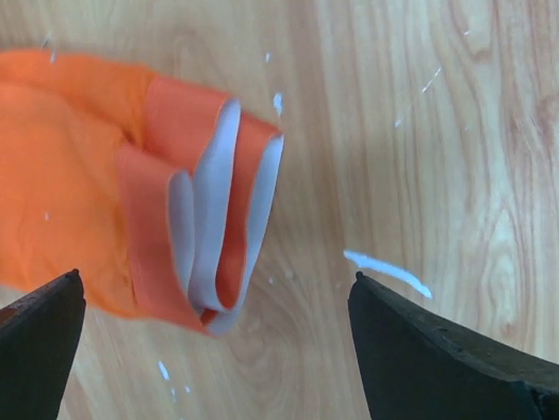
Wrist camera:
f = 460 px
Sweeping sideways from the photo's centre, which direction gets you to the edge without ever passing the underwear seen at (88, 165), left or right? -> Right
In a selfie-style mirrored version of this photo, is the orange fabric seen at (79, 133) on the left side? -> No
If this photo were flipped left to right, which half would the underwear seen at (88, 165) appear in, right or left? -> Right
